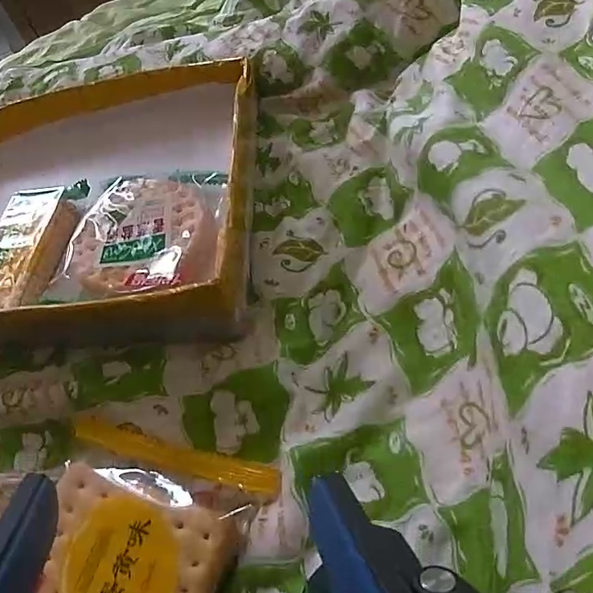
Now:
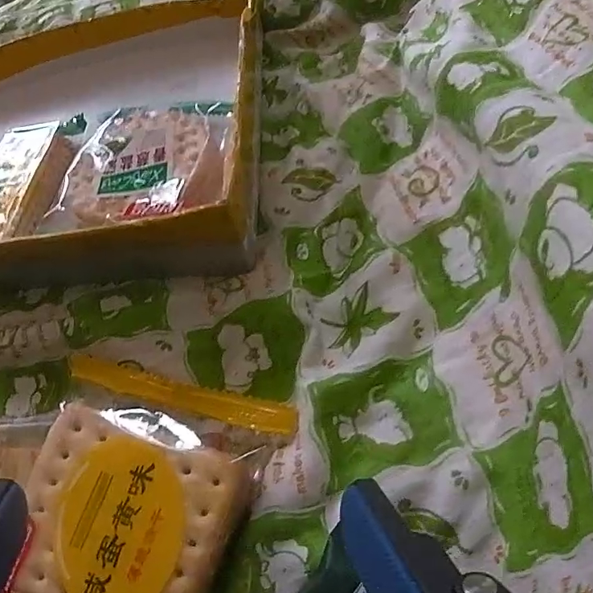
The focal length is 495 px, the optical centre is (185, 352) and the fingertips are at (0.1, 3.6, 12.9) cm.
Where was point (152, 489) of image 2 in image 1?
[148, 542]
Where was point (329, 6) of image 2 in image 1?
[321, 73]
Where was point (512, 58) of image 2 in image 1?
[489, 134]
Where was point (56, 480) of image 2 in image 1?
[62, 532]
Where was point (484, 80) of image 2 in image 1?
[461, 161]
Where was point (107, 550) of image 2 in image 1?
out of view
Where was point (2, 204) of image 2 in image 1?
[10, 267]
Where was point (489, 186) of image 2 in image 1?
[463, 263]
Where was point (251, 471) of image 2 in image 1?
[238, 526]
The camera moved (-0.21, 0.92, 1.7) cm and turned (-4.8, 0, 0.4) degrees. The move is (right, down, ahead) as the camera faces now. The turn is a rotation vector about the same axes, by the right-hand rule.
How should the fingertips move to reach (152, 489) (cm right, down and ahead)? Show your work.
Same point in image 1: (148, 542)
Lens distortion: small
With the camera's turn undone = (148, 542) rotated by (4.8, 0, -0.4) degrees = (150, 496)
Parallax in y = 496 - 489 = 7 px, too small to triangulate
Depth by eye ~ 14.5 cm
Right of the camera = (x - centre x) * depth / focal length = (152 - 185) * 14.5 / 495 = -1.0 cm
Down from the camera = (y - centre y) * depth / focal length = (489 - 352) * 14.5 / 495 = 4.0 cm
From the fingertips = (right, down, depth) - fingertips = (-1.0, 4.0, 14.5) - (0.1, 3.6, 12.9) = (-1.1, 0.4, 1.6) cm
Between the fingers? maybe
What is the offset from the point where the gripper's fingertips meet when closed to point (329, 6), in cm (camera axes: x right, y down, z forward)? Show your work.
Same point in image 1: (321, 73)
Lens distortion: too large to triangulate
Depth by eye ~ 22.1 cm
Right of the camera ~ 8.1 cm
Down from the camera ~ -19.7 cm
From the fingertips = (right, down, depth) - fingertips = (8.1, -19.7, 22.1) - (0.1, 3.6, 12.9) = (8.0, -23.3, 9.2) cm
Between the fingers? no
